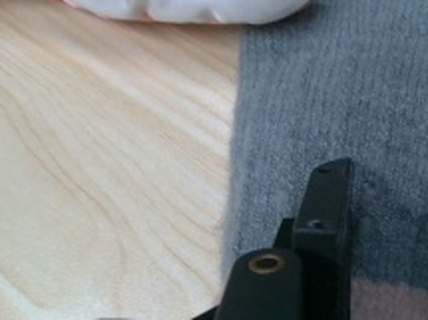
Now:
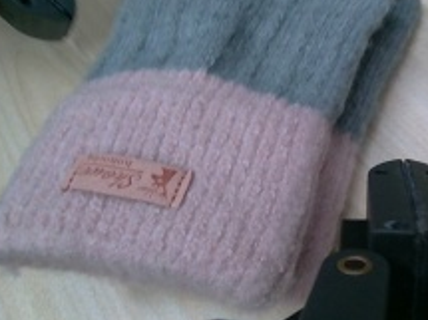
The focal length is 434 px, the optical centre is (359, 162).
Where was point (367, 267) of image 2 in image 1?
on the gripper
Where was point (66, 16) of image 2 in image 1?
moved
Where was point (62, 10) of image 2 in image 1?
moved
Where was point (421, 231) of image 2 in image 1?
on the gripper
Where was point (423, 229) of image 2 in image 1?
on the gripper
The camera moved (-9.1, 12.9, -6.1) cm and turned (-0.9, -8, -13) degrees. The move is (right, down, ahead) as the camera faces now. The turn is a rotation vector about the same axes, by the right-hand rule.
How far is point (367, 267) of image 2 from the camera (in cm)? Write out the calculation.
In image 1: it moves with the camera, so can't triangulate
Depth ≈ 6.9 cm
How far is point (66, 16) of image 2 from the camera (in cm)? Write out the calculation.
In image 1: it moved, so can't triangulate
Depth ≈ 14.6 cm
